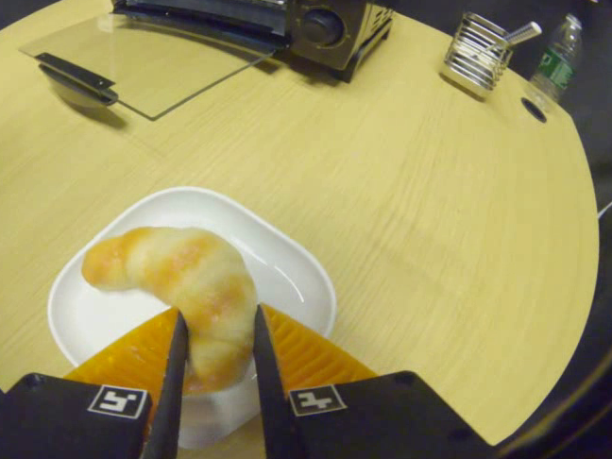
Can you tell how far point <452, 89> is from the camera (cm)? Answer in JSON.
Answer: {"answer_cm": 32.8}
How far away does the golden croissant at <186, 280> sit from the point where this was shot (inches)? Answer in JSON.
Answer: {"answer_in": 5.1}
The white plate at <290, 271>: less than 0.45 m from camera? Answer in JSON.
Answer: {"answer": true}
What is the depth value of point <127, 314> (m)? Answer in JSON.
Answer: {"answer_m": 0.148}
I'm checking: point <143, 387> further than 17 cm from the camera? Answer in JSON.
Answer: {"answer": false}
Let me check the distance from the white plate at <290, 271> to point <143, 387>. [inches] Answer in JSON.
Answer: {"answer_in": 4.7}
